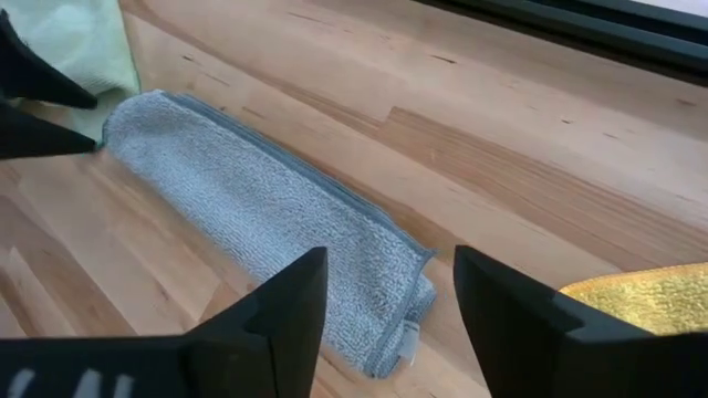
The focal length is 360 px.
gripper pushed 8cm where it points... still short of the grey towel at (271, 209)? -> yes
If I wanted my jaws lined up with the yellow towel at (655, 299), how far would I slide sideways in centimetres? No need to be exact. Leave out the unit. Use signs: + is right. -> +13
Does the grey towel at (271, 209) appear on the left or right relative to the tool tip? -> left
Tell me the sideways distance I'd have to cover to line up with the pale green towel at (70, 29). (in centimetres) No need to be exact. Leave out the unit. Use signs: + is right. -> -30
